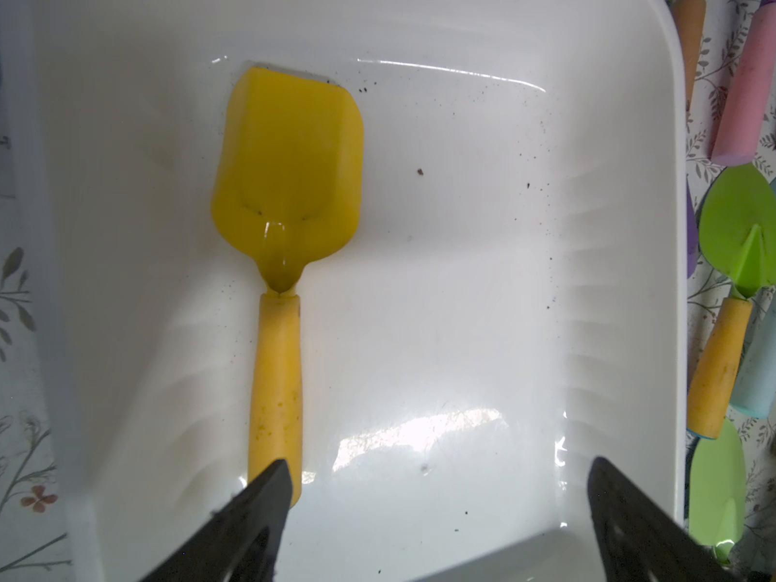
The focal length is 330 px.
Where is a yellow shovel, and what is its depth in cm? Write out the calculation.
Pixel: (287, 183)
Edges: (249, 427), (306, 79)
Apparent size = √((306 − 249)² + (427 − 79)²) = 353 px
True size ≈ 14.9 cm
Distance = focal length × true size / apparent size = 330 × 14.9 / 353 = 13.9 cm
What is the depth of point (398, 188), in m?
0.182
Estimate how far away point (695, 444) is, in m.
0.276
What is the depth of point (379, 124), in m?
0.176
